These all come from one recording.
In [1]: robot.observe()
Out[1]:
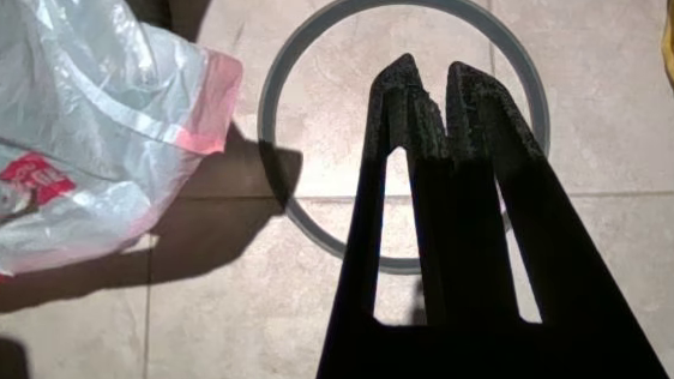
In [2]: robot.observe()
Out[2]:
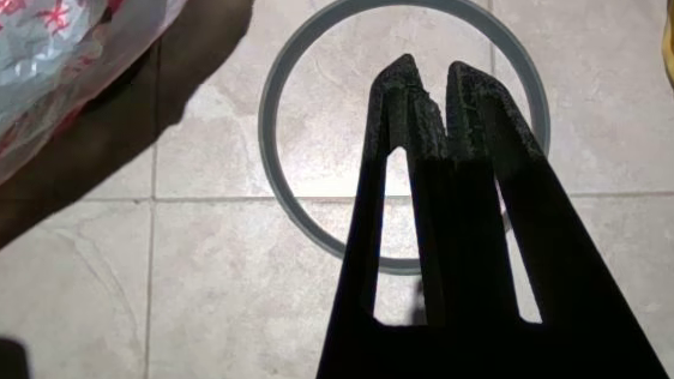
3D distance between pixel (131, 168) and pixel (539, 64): 13.9 inches
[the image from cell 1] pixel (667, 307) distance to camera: 24.0 inches
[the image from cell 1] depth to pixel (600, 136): 24.4 inches
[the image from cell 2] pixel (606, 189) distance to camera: 24.3 inches
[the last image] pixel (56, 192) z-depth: 26.3 inches
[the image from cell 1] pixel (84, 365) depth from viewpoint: 25.9 inches
